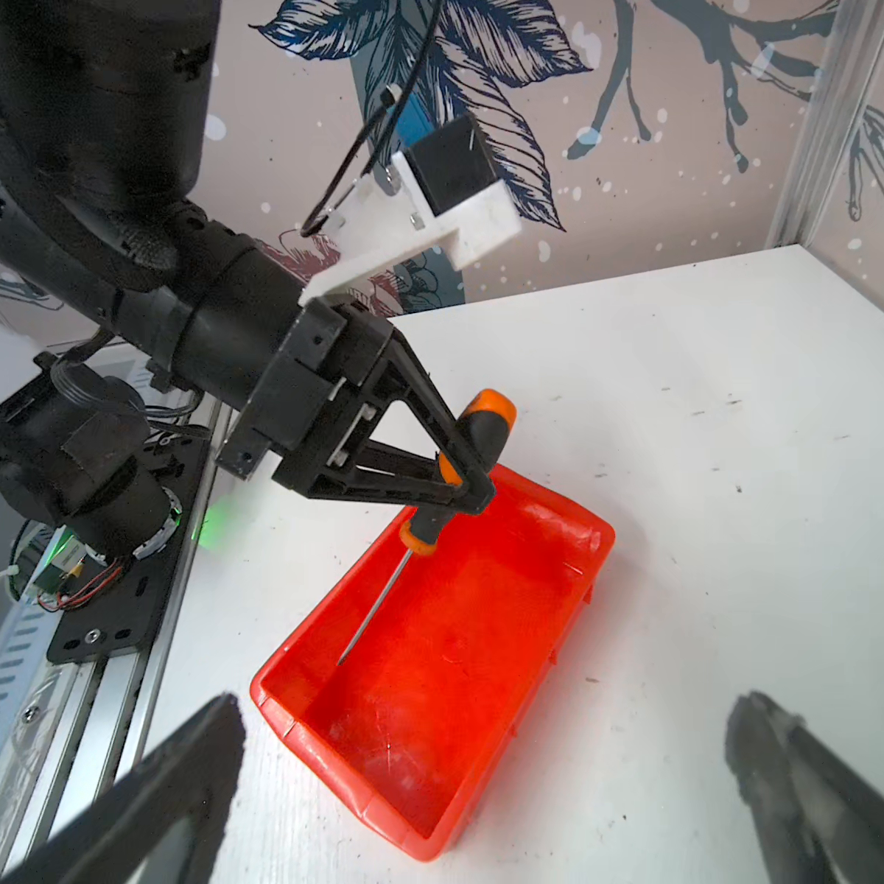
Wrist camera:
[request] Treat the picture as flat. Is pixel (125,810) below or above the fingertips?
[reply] Below
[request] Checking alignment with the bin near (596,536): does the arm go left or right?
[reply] Right
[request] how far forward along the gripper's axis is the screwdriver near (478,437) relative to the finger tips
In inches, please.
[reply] 5.4 inches
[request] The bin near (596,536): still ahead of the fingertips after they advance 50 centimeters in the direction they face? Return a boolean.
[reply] False
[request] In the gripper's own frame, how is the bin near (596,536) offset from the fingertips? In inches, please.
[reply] Right 2.8 inches, down 4.4 inches, forward 7.7 inches
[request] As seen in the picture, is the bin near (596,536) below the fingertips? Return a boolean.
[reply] False
